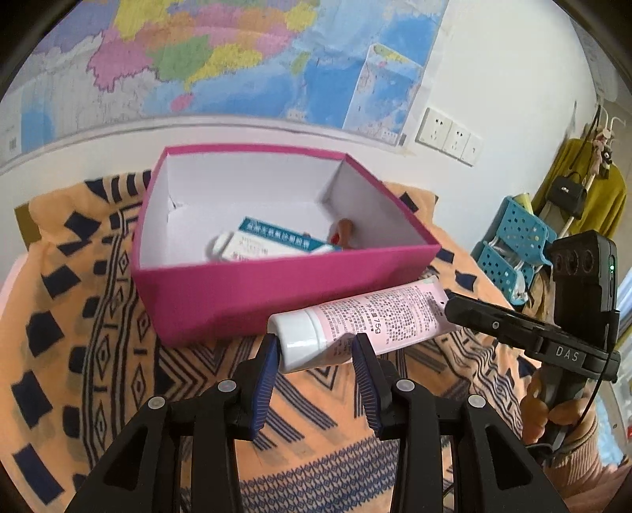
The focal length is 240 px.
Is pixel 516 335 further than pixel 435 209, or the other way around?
pixel 435 209

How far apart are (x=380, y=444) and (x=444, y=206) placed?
2.117ft

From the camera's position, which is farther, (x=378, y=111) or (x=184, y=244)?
(x=378, y=111)

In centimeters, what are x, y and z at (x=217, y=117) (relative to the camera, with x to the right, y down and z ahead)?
(-15.3, -24.5, 29.1)

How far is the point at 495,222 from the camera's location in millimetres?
780

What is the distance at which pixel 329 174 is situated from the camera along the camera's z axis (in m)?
0.397

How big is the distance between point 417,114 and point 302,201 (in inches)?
12.09

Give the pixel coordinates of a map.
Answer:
(257, 59)

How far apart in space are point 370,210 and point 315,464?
328mm

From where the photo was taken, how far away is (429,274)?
1.268 feet

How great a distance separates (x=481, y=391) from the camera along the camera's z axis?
23.7 cm

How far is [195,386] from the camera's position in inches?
6.97

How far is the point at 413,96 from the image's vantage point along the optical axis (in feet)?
1.158

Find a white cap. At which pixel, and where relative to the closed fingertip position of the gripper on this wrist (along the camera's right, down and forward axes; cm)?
[298, 340], offset (-0.9, -0.4, -1.2)

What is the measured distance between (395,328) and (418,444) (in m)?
0.093

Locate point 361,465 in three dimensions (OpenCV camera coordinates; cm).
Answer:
(3.8, 16.1, 16.1)

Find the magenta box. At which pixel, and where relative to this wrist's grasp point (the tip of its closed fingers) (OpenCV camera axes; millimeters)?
(277, 292), offset (-31, -23, 60)

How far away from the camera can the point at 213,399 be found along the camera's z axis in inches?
2.67

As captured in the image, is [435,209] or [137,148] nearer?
[137,148]

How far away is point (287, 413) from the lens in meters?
0.184

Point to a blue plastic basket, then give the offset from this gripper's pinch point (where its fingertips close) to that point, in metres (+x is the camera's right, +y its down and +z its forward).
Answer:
(518, 245), offset (0.763, -0.158, 0.555)
